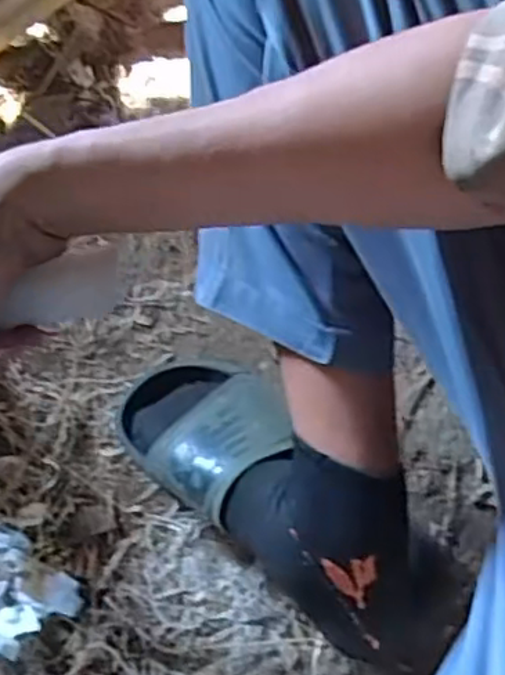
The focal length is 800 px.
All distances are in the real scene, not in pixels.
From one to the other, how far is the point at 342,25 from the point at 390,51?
8.2cm

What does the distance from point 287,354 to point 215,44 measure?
0.677 feet

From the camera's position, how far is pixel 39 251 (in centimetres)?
40.2

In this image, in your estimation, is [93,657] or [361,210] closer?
[361,210]

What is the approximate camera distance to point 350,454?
0.534 metres

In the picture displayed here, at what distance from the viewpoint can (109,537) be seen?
68.9 centimetres

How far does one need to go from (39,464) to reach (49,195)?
38.7 centimetres

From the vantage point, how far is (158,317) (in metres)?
0.727

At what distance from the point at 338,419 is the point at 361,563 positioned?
9.7cm

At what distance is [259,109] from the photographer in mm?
363

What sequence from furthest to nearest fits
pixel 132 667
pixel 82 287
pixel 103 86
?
pixel 103 86 → pixel 132 667 → pixel 82 287

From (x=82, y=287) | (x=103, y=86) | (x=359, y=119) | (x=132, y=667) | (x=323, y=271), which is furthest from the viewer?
(x=103, y=86)

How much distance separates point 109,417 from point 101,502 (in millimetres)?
73

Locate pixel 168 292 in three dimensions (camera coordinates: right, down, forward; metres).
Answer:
(-0.079, -0.042, 0.734)

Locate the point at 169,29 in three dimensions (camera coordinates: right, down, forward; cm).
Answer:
(-8.7, -32.4, 81.2)

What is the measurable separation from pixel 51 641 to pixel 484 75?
570 millimetres

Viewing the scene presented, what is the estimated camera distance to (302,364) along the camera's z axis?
20.80 inches

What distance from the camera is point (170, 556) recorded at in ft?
2.229

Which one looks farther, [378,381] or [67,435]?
[67,435]

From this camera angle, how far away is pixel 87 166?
36.7cm

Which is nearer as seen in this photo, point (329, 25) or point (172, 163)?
point (172, 163)

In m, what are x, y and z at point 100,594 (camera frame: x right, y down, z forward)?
(-0.128, 0.214, 0.679)

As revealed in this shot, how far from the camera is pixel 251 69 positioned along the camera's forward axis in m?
0.474
